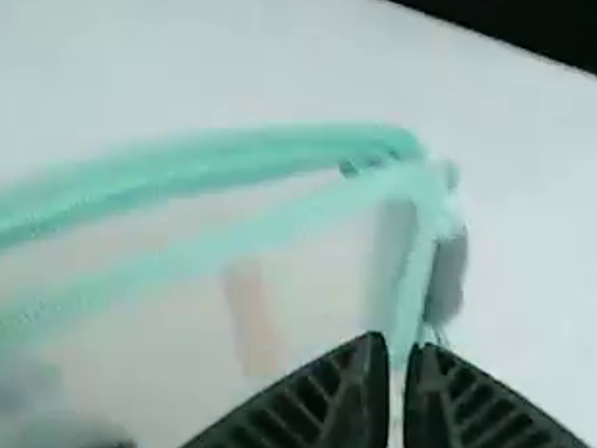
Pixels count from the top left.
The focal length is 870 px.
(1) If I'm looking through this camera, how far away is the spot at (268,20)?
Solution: 20.2 in
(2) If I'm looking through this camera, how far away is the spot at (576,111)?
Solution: 18.9 in
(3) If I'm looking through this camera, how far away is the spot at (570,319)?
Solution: 15.7 in
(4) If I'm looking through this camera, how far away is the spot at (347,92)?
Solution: 19.0 in
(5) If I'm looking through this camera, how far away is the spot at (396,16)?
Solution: 20.5 in
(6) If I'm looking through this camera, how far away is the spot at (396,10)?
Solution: 20.6 in
